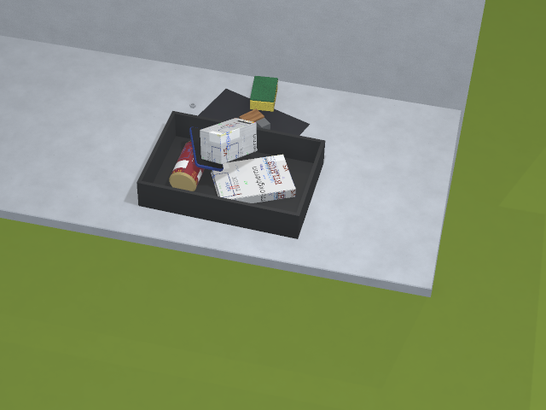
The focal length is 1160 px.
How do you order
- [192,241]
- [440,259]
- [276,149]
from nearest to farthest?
[192,241]
[276,149]
[440,259]

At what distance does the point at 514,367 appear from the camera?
3.56m

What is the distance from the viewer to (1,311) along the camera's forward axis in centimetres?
366.6

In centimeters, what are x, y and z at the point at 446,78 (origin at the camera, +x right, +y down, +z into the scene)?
(47.3, -34.5, 316.5)

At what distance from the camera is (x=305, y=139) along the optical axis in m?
2.75

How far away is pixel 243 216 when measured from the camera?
2622 millimetres

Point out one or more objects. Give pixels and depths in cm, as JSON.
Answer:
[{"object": "box", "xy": [228, 140], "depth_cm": 264.5}, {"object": "sponge", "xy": [264, 93], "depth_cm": 292.8}]

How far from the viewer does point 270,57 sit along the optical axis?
3.25 metres

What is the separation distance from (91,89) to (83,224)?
479mm

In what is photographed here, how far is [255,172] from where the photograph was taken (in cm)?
273.6

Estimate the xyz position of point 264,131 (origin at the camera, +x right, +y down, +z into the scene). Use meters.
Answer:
(-0.019, -0.174, 2.772)

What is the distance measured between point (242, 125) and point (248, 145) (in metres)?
0.05

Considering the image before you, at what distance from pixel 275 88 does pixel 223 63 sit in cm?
40.3

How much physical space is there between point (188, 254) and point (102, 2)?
0.97 m

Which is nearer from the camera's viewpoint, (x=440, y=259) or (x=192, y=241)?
(x=192, y=241)

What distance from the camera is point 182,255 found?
3852 millimetres

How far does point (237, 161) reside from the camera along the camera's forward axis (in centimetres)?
276.1

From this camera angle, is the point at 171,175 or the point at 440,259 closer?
the point at 171,175
